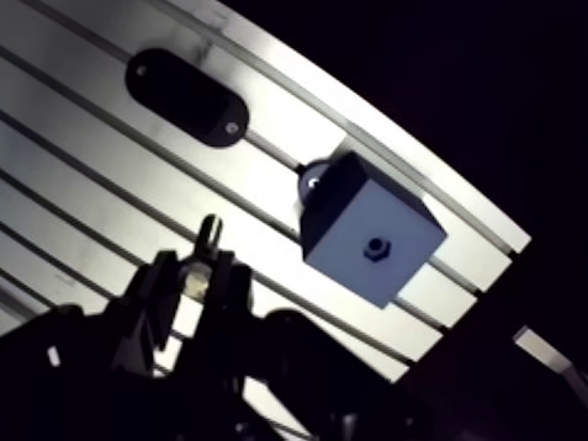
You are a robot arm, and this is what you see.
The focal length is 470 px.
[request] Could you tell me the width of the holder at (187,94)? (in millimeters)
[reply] 44 mm wide.
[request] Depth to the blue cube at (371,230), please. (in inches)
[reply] 12.4 in.
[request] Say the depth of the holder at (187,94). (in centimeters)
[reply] Approximately 33.6 cm.
